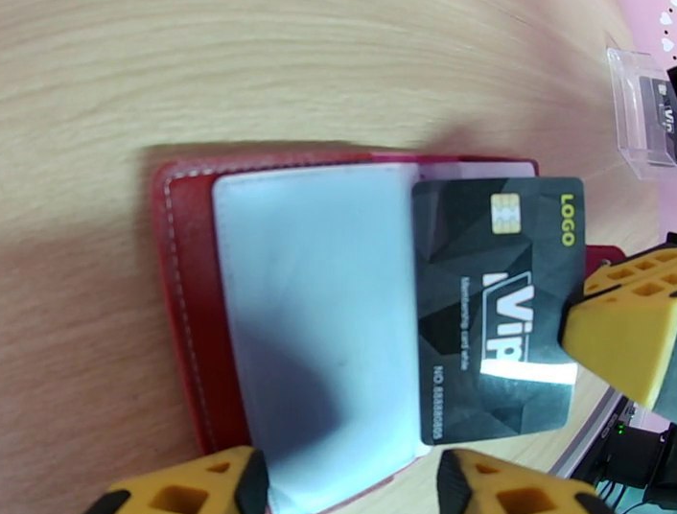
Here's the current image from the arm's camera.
(1) Depth to pixel (143, 18), please. Use cm. Round it. Say it as you would aloud.
Solution: seven centimetres
(2) quick check: pixel (316, 424) or pixel (387, 484) closer to cam?
Solution: pixel (316, 424)
(3) Which of these is closer to the viewer: pixel (116, 93) or pixel (363, 142)?
Solution: pixel (116, 93)
(4) What is the direct line distance between pixel (316, 424) and pixel (651, 104), in cm? Round it. Say it as you would aloud.
Solution: thirty-seven centimetres
(5) Measure the straight-line distance from pixel (116, 93) to pixel (149, 184). Use cm. Round it. Say it as you would aloud.
Solution: two centimetres
(6) What's the camera's distance to pixel (149, 184), in cm? Round it. Say it as you would aloud.
Solution: eight centimetres
(7) What's the depth of pixel (651, 104) in this frame, in cm? Round it. Say it as you would aloud.
Solution: twenty-five centimetres
